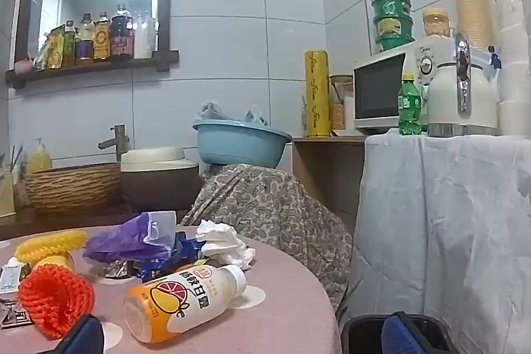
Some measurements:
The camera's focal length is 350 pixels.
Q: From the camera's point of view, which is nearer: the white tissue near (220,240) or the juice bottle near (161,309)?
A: the juice bottle
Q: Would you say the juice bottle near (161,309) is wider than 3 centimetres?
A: yes
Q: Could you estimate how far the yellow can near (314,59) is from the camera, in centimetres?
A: 124.4 centimetres
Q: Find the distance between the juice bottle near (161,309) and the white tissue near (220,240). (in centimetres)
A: 21.7 centimetres
